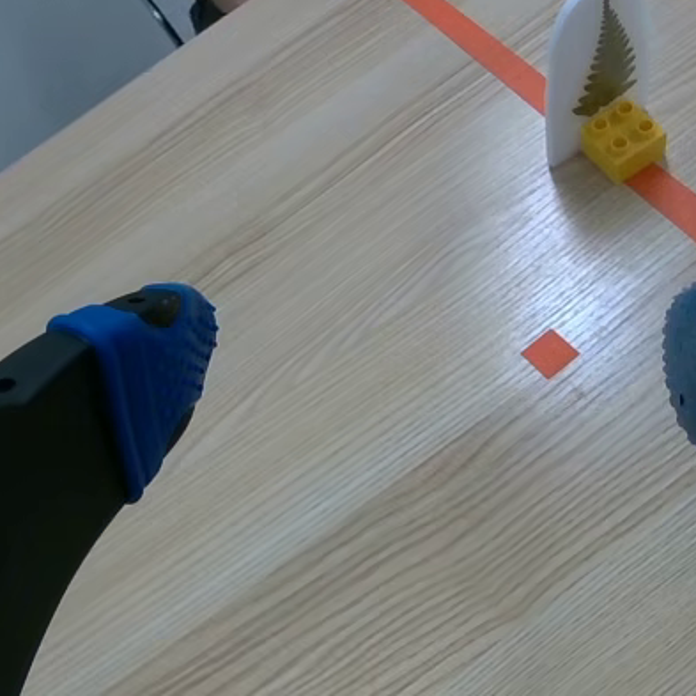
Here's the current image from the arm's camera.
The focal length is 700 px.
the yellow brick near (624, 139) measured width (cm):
3.5
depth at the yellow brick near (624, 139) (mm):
362
